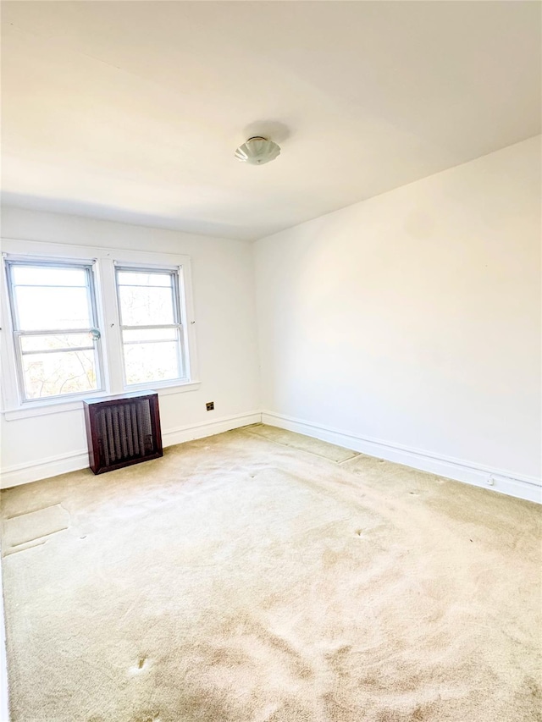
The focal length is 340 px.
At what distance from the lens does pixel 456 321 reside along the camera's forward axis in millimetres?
2611

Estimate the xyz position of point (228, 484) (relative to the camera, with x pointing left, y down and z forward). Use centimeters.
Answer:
(35, 102, 284)

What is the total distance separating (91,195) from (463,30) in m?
2.58

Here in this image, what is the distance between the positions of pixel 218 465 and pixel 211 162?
249 centimetres

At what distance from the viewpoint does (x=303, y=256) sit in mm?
3781

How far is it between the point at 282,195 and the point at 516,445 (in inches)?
102

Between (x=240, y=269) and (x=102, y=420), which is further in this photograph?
(x=240, y=269)

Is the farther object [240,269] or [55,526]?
[240,269]

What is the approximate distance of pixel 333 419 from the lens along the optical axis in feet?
12.1

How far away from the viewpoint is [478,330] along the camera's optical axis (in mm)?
2494

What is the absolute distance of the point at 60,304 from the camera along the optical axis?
3227 mm

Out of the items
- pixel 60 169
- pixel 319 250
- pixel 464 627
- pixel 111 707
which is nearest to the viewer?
pixel 111 707

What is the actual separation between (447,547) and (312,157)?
250 centimetres

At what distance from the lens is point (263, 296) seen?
4.40 metres

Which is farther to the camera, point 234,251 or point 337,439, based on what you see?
point 234,251

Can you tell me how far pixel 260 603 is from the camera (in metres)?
1.59

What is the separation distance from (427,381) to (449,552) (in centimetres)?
134

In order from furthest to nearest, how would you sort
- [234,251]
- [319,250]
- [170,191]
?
[234,251], [319,250], [170,191]

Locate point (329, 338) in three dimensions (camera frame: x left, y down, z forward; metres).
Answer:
(-0.62, -0.24, 3.61)

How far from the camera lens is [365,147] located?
2174 mm

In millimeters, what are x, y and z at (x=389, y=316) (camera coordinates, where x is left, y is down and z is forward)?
(-1053, -397, 3043)

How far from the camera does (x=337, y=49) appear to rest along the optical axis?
4.54 feet

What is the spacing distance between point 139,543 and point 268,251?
3357 mm
